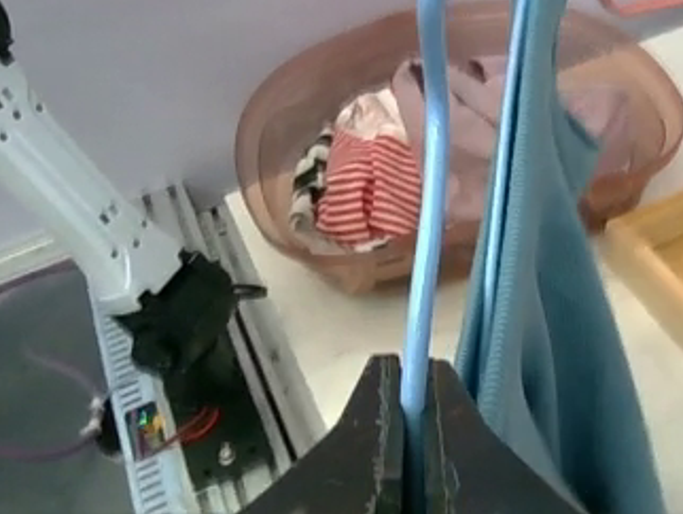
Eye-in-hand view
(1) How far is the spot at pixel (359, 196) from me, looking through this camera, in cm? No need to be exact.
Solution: It's 77 centimetres away.
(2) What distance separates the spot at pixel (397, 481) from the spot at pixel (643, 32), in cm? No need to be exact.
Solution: About 109 centimetres.
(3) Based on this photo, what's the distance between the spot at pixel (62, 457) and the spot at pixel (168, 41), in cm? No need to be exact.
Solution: Close to 42 centimetres.
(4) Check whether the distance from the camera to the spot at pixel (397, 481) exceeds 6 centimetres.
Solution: Yes.
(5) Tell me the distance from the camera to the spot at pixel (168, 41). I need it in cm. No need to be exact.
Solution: The depth is 87 centimetres.
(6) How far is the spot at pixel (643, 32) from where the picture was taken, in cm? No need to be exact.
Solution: 105 centimetres from the camera.
